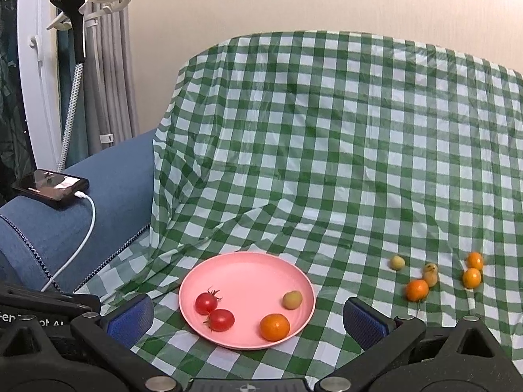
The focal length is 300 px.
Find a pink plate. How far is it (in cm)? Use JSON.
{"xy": [248, 272], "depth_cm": 49.6}
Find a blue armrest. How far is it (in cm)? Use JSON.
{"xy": [66, 217], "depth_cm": 38.6}
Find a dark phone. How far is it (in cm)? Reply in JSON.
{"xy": [50, 183], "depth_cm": 41.1}
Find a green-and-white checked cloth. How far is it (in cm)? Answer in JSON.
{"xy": [351, 153], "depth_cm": 65.7}
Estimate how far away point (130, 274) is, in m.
0.452
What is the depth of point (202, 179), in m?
0.704
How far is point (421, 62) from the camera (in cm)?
58.8
